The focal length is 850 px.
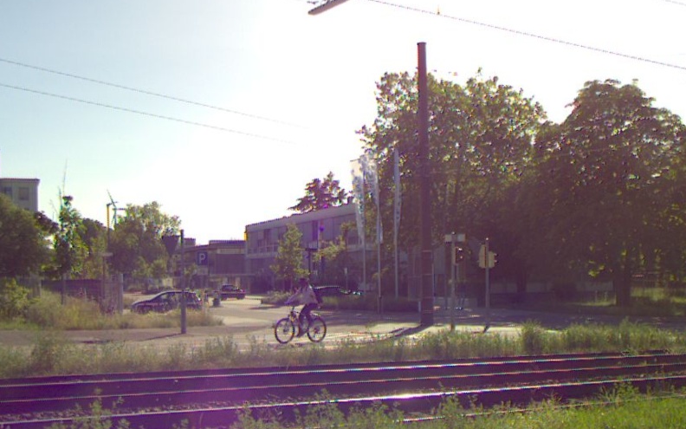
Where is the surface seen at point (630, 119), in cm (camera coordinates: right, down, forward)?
(1584, -499, 4863)

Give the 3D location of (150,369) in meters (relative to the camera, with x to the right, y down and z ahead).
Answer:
(-2.90, 2.23, 12.53)

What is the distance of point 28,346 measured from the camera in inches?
479

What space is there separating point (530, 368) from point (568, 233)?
1335 inches

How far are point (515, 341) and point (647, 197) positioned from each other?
33772 millimetres

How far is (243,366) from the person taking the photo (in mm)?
13426

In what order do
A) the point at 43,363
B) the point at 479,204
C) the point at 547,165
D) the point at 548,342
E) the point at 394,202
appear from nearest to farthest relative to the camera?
1. the point at 43,363
2. the point at 548,342
3. the point at 547,165
4. the point at 394,202
5. the point at 479,204

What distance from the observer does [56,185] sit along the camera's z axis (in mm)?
32446

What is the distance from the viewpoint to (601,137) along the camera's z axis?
48.1 m

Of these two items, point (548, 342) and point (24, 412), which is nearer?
point (24, 412)

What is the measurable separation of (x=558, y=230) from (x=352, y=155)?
1727 cm

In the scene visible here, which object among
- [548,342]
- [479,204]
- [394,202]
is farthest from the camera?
[479,204]

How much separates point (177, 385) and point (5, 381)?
7.55 feet

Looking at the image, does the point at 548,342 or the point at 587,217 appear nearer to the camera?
the point at 548,342

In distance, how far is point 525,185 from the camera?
51122 millimetres

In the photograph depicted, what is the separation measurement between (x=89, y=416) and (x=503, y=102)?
57.6 m

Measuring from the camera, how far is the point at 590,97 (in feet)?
160

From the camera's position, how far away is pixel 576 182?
47899mm

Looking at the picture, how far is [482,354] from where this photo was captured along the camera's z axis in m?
16.3

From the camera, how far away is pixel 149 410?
8.57 metres

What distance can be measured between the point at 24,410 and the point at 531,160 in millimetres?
45587

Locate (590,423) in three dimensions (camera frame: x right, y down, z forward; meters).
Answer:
(2.05, 1.68, 7.13)
